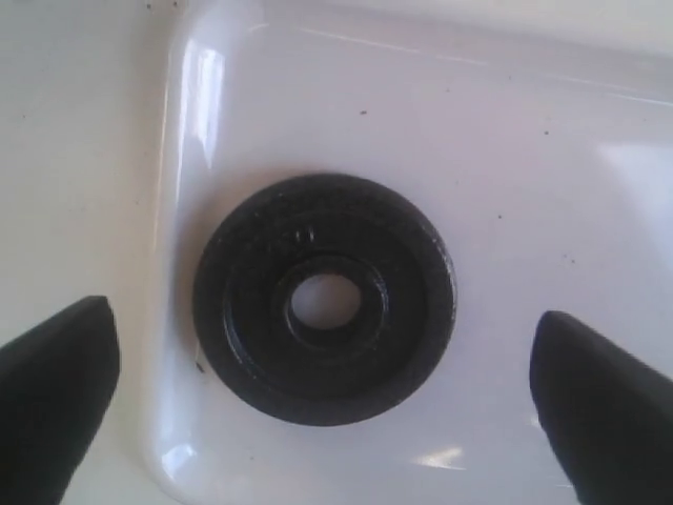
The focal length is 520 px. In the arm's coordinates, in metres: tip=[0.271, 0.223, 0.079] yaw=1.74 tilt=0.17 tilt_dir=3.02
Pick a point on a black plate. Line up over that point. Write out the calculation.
Black plate: pixel (326, 301)
Going straight down, the gripper lands at: (321, 282)
Offset right in the image ≈ 0.002 m
Offset up in the image ≈ -0.007 m
Image right, in the arm's axes = (cos(yaw), sin(yaw)) = (cos(1.74), sin(1.74)) = (-0.168, 0.986)
Image up, in the arm's axes = (-sin(yaw), cos(yaw)) = (-0.986, -0.168)
Move = offset right · image right + offset up · image up = 0.002 · (-0.168, 0.986) + (-0.007) · (-0.986, -0.168) = (0.007, 0.003) m
Target = tip + move = (0.271, 0.223) + (0.007, 0.003) = (0.278, 0.226) m
Distance to move = √(0.007² + 0.003²) = 0.008 m
Lined up before the move (within 0.02 m)? 0.008 < 0.02, so yes
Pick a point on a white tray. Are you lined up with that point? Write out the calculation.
White tray: pixel (527, 137)
Going straight down, the gripper lands at: (321, 282)
Offset right in the image ≈ 0.071 m
Offset up in the image ≈ 0.053 m
Image right, in the arm's axes = (cos(yaw), sin(yaw)) = (cos(1.74), sin(1.74)) = (-0.168, 0.986)
Image up, in the arm's axes = (-sin(yaw), cos(yaw)) = (-0.986, -0.168)
Move = offset right · image right + offset up · image up = 0.071 · (-0.168, 0.986) + 0.053 · (-0.986, -0.168) = (-0.064, 0.061) m
Target = tip + move = (0.271, 0.223) + (-0.064, 0.061) = (0.207, 0.284) m
Distance to move = √((-0.064)² + 0.061²) = 0.088 m
Lined up (within 0.02 m)? 0.088 ≥ 0.02, so no
